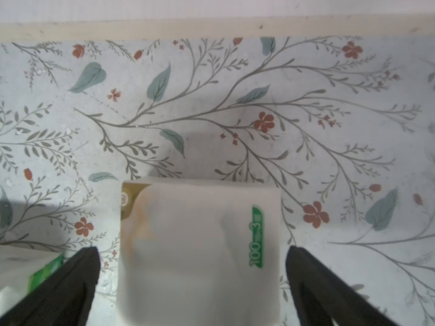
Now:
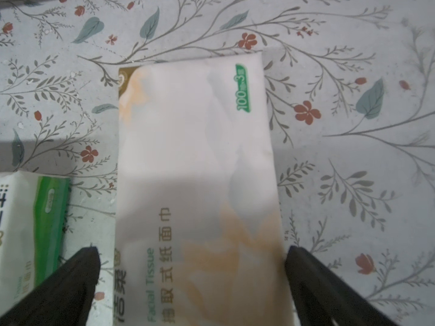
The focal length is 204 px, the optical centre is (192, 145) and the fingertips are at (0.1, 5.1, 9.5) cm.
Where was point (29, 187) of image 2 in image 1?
[18, 295]
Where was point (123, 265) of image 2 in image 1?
out of view
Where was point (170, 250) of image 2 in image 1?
out of view
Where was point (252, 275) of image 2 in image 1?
out of view
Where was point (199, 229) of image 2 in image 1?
out of view
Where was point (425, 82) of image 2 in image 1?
out of view
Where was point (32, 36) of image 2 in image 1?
[22, 74]
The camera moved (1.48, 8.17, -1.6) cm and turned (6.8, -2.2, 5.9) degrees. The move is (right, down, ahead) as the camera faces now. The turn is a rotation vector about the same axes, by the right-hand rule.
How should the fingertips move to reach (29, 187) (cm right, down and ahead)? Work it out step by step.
In image 1: (18, 295)
Lens distortion: small
With the camera's turn undone = (18, 295) rotated by (-6.8, 2.2, -5.9) degrees = (32, 349)
Shift in y = 349 - 187 = 162 px
Pixels from centre = 349 - 145 = 204 px
Depth = (focal length * move down - pixels from centre * move ahead) / shift = (204 * 8.17 - 204 * (-1.6)) / 162 = (1666.68 - (-326.4)) / 162 = 1993.08 / 162 = 12.3 cm
Right of the camera: about -9.9 cm
Down from the camera: about 2.4 cm
Offset = (right, down, depth) - fingertips = (-9.9, 2.4, 12.3) - (0.1, 5.1, 9.5) = (-10.0, -2.7, 2.8) cm
Between the fingers? no
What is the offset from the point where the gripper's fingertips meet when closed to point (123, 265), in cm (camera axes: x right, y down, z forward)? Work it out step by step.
In image 1: out of view, so can't triangulate
Estimated depth: about 10.1 cm
Right of the camera: about -3.4 cm
Down from the camera: about 5.6 cm
Offset = (right, down, depth) - fingertips = (-3.4, 5.6, 10.1) - (0.1, 5.1, 9.5) = (-3.5, 0.5, 0.6) cm
Between the fingers? maybe
